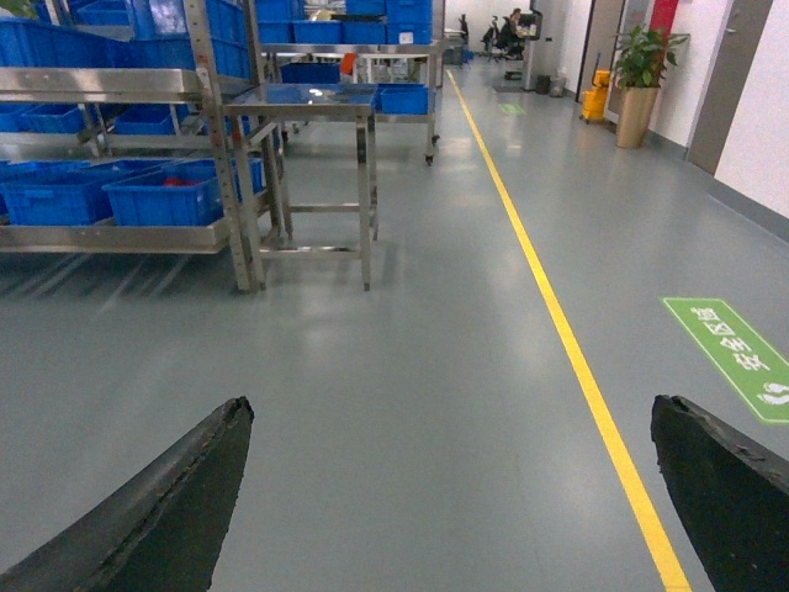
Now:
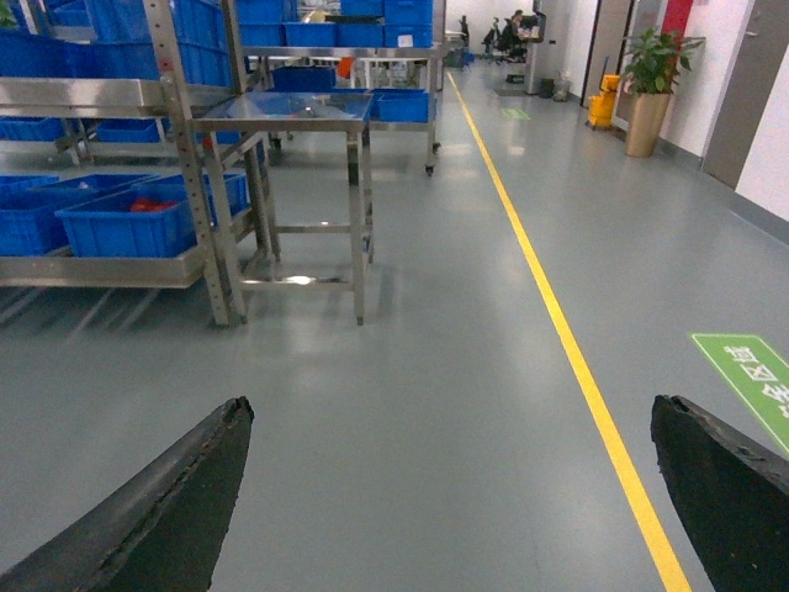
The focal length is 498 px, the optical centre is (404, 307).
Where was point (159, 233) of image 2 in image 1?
[192, 205]
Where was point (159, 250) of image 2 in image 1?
[192, 220]
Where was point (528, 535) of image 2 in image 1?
[511, 449]
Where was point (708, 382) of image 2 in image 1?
[673, 336]
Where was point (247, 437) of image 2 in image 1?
on the gripper
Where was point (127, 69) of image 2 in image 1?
[161, 62]
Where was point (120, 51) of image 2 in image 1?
[155, 46]
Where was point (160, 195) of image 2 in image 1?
[188, 175]
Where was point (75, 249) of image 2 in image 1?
[118, 219]
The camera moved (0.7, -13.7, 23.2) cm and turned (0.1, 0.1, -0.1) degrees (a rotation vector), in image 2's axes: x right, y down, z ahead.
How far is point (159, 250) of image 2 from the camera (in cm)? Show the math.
Same point in image 1: (192, 220)
Lens distortion: small
With the camera's turn undone = (192, 220) rotated by (-0.1, -0.1, 0.1) degrees = (191, 220)
Disparity in x = 191 - 159 = 32 px
Pixels from centre = 191 - 404 = -213 px
Depth = (focal length × move right - pixels from centre × move ahead) / disparity = (498 × 0.7 - (-213) × 23.2) / 32 = (348.6 - (-4941.6)) / 32 = 5290.2 / 32 = 165.3 cm
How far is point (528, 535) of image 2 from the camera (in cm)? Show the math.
Same point in image 1: (511, 449)
Lens distortion: small
With the camera's turn undone = (511, 449) rotated by (-0.1, -0.1, 0.1) degrees = (510, 450)
Disparity in y = 450 - 535 = -85 px
Pixels from centre = 450 - 307 = 143 px
Depth = (focal length × move down - pixels from centre × move ahead) / disparity = (498 × (-13.7) - 143 × 23.2) / (-85) = (-6822.6 - 3317.6) / (-85) = -10140.2 / (-85) = 119.3 cm
